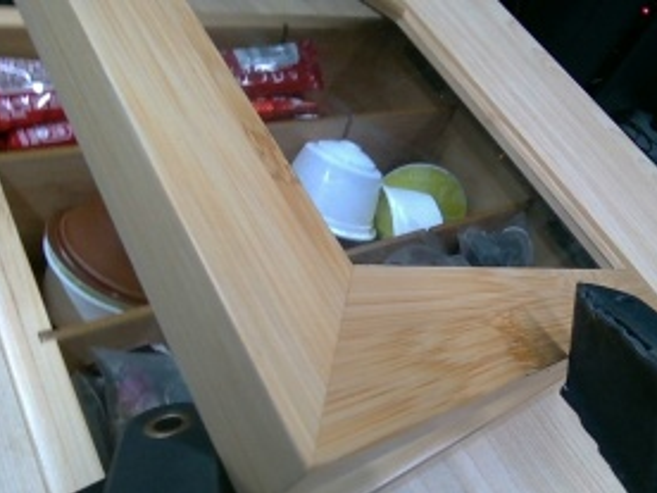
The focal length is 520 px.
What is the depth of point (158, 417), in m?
0.071
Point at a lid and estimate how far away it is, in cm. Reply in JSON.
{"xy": [84, 241], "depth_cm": 17.3}
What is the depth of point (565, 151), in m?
0.448
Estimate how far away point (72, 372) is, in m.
0.150
